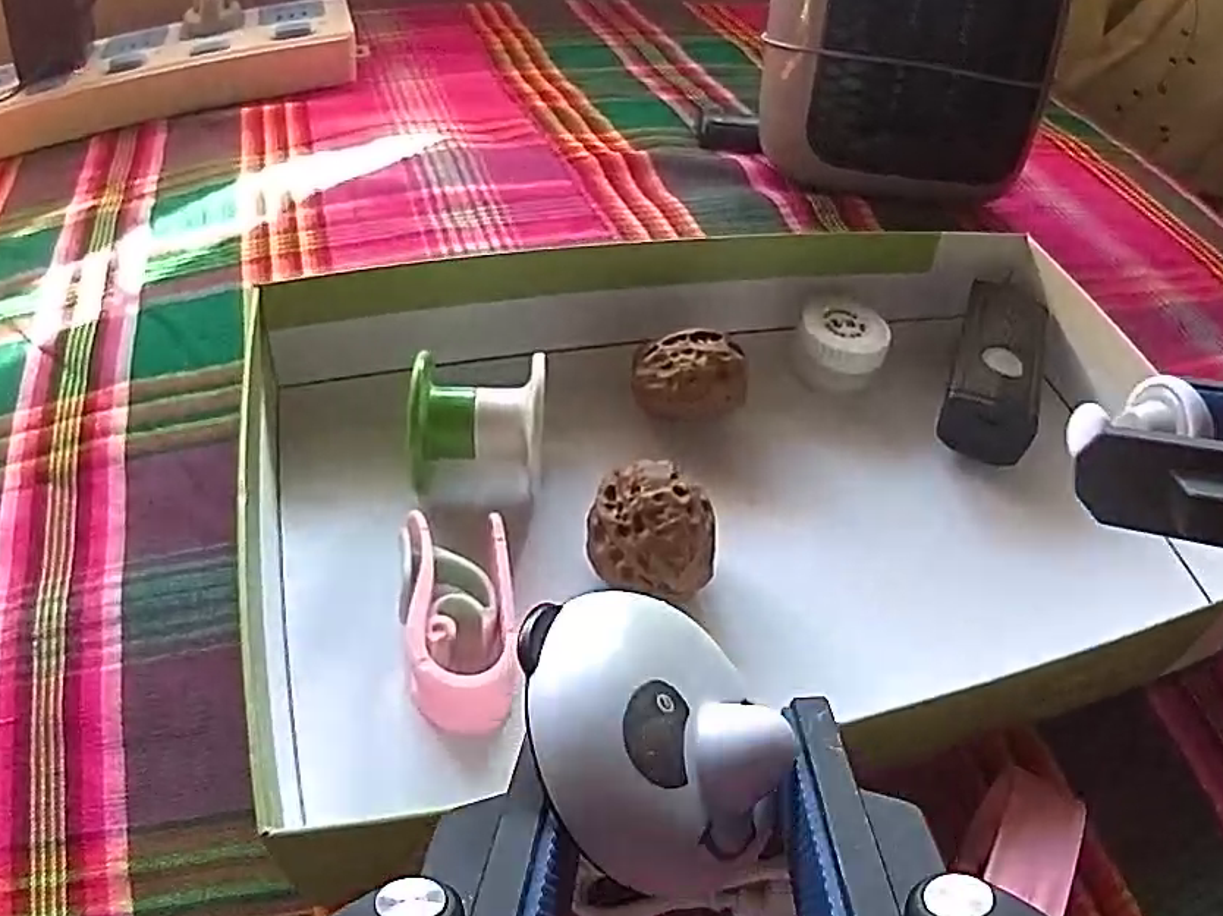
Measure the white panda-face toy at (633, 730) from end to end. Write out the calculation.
Physical size ≈ 4.1 cm
Opposite edges: (528, 615), (753, 861)
Size in the image = √((753 - 528)² + (861 - 615)²) = 333 px
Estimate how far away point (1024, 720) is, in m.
0.181
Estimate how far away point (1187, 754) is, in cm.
19.3
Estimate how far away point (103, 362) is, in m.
0.229
